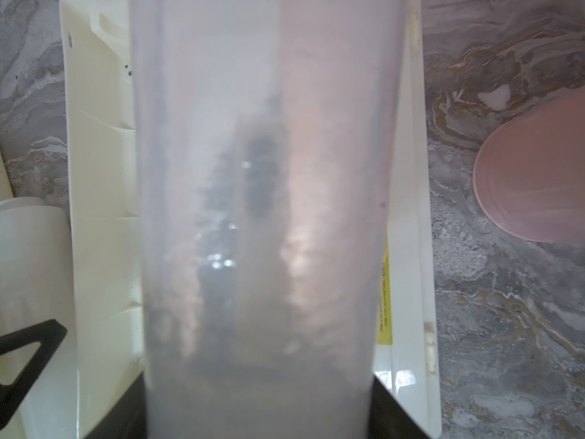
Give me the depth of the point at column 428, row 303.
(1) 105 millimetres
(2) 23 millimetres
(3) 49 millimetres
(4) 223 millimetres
4
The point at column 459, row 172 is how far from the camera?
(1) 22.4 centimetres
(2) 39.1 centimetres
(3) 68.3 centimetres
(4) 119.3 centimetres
1
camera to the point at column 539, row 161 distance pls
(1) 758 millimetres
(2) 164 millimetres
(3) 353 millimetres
2
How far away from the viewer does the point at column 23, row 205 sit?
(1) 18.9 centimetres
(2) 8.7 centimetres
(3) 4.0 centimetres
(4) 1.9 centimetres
1
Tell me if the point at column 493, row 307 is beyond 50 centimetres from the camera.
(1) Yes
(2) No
2
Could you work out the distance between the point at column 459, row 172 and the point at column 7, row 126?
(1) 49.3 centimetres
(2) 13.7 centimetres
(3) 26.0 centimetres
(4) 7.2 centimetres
1
